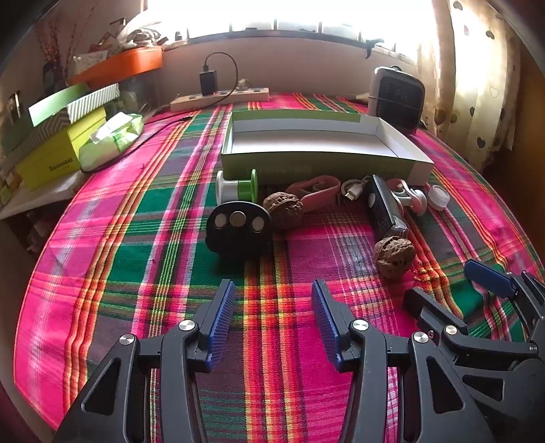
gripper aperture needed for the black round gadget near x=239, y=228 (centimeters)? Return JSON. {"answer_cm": 4.5}
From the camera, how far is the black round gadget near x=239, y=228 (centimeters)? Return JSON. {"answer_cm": 13.7}
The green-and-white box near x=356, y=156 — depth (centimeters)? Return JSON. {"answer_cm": 17.6}
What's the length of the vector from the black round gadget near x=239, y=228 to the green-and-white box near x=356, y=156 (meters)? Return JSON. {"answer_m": 0.128}
